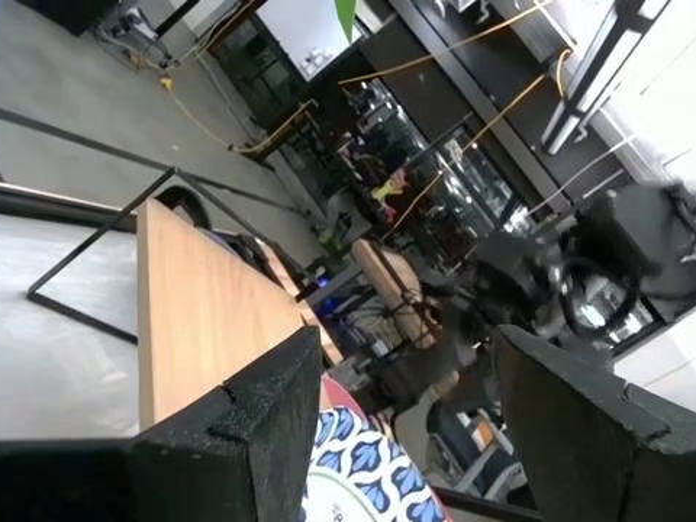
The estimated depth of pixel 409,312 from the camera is 7.9ft.
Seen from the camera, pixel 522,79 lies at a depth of 14.4ft.
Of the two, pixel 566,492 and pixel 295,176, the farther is pixel 295,176.
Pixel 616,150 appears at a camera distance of 13.9ft.
